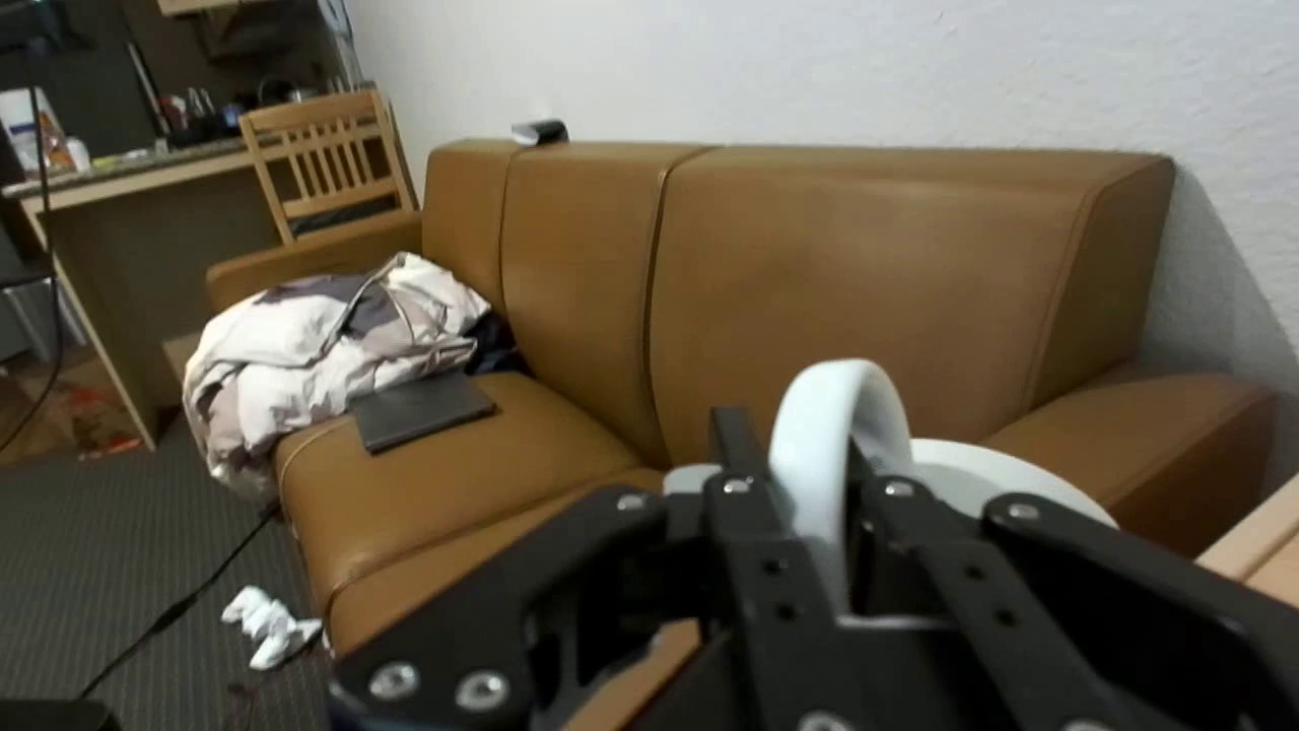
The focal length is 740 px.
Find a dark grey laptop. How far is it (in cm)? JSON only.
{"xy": [430, 404], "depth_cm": 136.9}
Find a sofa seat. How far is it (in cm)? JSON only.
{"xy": [377, 506], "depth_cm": 112.3}
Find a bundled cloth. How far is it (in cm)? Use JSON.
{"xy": [327, 338], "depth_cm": 151.4}
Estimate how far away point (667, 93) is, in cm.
118.4
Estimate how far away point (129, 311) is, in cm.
271.7
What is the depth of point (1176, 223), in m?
0.61
